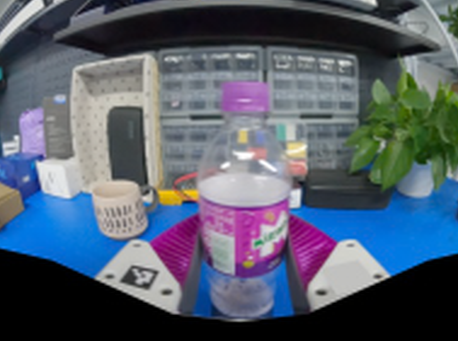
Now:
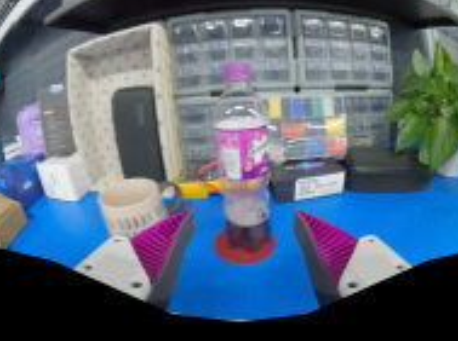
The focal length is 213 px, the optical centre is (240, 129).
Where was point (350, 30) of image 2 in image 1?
[318, 63]
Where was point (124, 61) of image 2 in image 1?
[120, 83]
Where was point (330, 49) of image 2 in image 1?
[298, 81]
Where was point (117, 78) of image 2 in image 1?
[113, 97]
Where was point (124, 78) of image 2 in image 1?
[119, 98]
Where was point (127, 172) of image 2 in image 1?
[115, 178]
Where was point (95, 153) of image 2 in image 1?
[89, 160]
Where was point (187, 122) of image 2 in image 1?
[170, 140]
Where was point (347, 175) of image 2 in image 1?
[304, 193]
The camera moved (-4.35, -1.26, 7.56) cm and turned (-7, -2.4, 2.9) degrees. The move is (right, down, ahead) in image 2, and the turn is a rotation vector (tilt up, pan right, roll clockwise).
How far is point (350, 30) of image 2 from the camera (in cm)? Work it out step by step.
Same point in image 1: (318, 63)
Lens distortion: too large to triangulate
Estimated depth: about 41.9 cm
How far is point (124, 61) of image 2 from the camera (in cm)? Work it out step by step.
Same point in image 1: (120, 83)
Lens distortion: too large to triangulate
Estimated depth: about 42.0 cm
